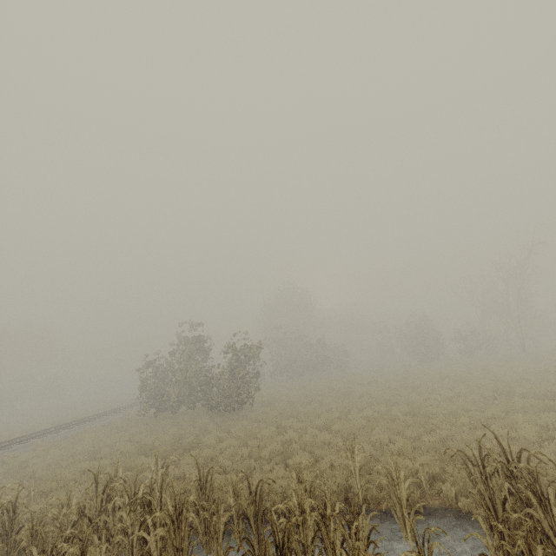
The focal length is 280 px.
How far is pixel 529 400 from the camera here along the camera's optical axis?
39.2ft

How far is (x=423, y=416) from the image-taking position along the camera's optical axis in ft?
36.1

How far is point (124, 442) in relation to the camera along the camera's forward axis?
15.1m

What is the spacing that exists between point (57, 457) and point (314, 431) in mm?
12756

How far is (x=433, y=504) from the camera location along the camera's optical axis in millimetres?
6434

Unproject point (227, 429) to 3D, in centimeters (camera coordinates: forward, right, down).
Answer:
(1459, -267, 795)

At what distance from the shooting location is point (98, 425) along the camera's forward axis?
21297 millimetres

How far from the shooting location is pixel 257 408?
1923cm

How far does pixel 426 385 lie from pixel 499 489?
16679mm

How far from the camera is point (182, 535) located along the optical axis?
4879 millimetres

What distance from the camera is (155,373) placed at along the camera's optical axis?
23641 mm

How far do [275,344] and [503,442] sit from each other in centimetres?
3221

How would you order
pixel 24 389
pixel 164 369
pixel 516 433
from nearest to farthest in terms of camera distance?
pixel 516 433
pixel 164 369
pixel 24 389

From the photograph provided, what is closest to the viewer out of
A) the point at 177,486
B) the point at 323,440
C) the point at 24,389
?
the point at 177,486

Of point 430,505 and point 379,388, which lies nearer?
point 430,505

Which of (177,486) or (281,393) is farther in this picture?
(281,393)

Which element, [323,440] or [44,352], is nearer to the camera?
[323,440]

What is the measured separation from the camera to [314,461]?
934cm

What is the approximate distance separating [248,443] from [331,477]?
5.53 metres
